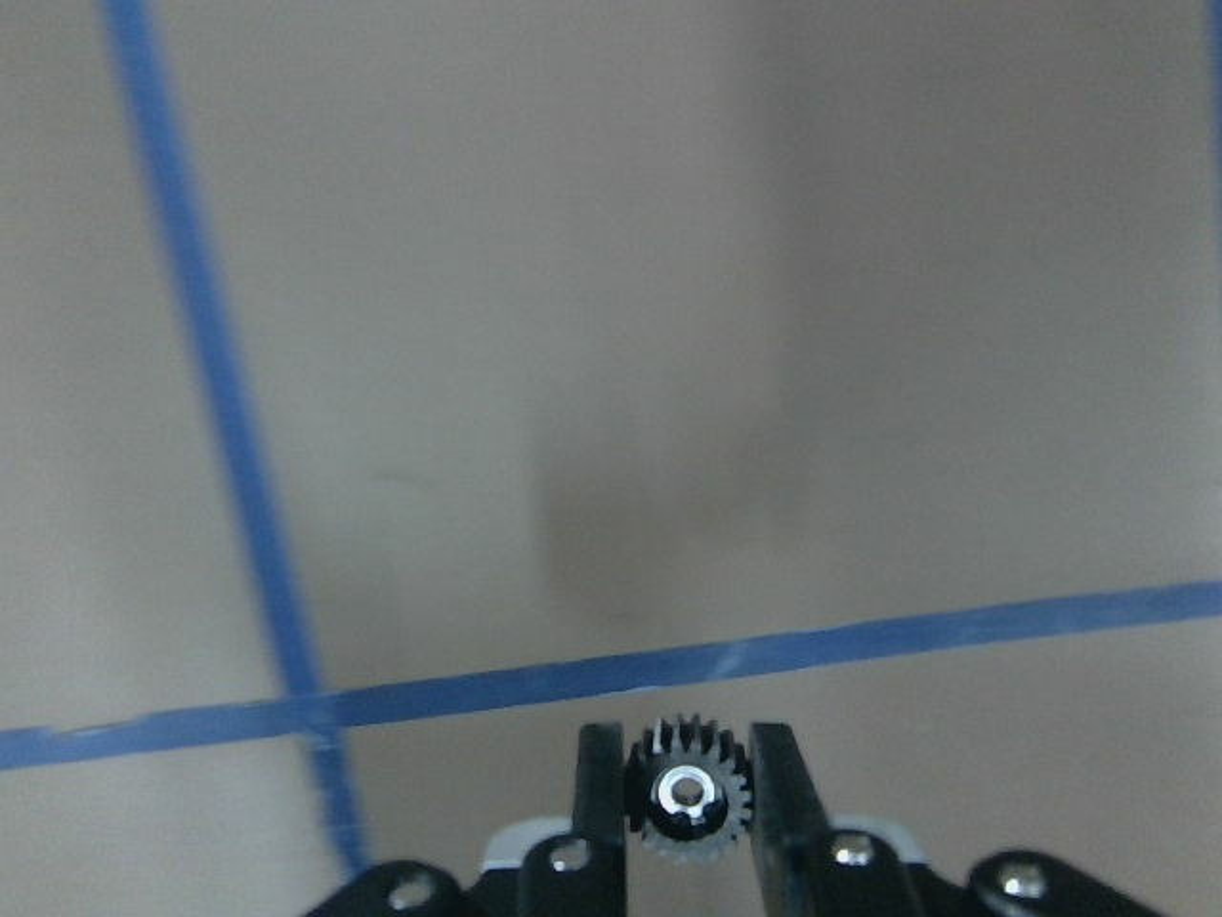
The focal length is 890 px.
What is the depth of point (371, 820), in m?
0.262
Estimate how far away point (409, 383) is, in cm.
23.7
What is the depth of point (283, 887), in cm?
26.7
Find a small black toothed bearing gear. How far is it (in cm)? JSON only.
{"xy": [690, 774], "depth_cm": 14.4}
